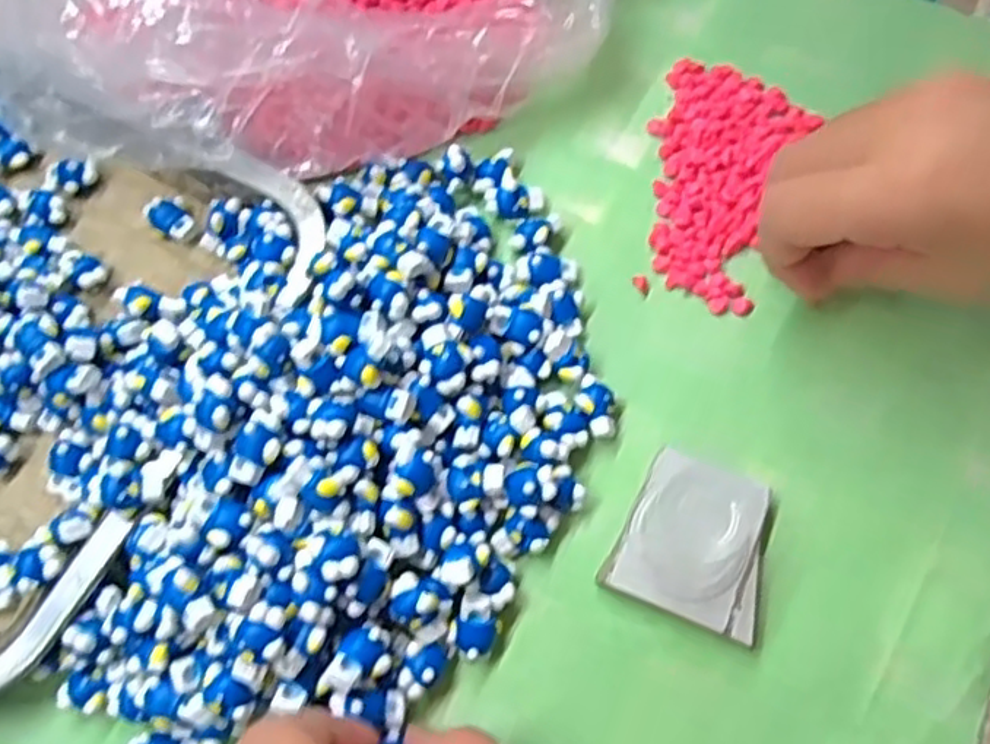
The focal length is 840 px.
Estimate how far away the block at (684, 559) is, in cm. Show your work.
Endpoints: (598, 572), (755, 638)
Actual size: about 5.5 cm
Apparent size = sqrt((755 - 598)^2 + (638 - 572)^2) = 170 px
Depth = focal length * actual size / apparent size = 840 * 5.5 / 170 = 27.2 cm
